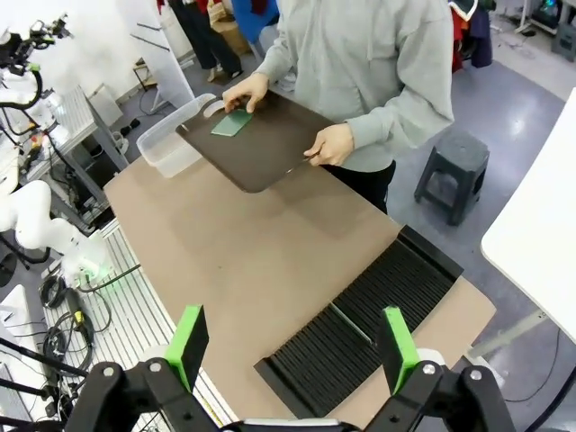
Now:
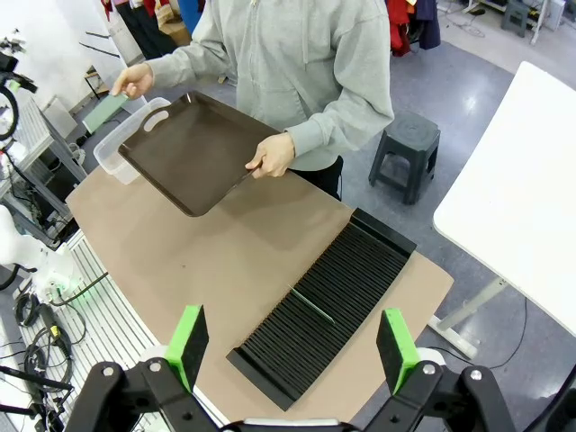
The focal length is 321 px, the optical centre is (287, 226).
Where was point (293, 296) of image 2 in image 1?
[331, 311]
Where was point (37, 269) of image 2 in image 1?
[65, 255]
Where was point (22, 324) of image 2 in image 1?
[47, 305]
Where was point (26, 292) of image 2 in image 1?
[54, 274]
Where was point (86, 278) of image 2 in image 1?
[117, 268]
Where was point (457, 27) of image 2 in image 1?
[509, 47]
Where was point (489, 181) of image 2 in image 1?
[539, 208]
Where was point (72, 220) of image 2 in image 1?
[108, 208]
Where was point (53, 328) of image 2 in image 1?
[77, 313]
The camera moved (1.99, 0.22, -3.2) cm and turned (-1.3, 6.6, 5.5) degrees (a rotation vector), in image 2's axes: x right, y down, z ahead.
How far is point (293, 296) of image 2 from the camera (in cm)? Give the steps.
Same point in image 1: (331, 311)
Lens distortion: small
Without the rotation = (331, 311) rotated by (1.3, -6.6, -5.5) degrees = (301, 300)
Shift in x = 301 − 293 = 8 px, too small to triangulate
Depth by eye ≈ 73.0 cm
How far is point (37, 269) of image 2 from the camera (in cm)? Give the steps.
Same point in image 1: (65, 255)
Lens distortion: too large to triangulate
Depth by eye ≈ 88.3 cm
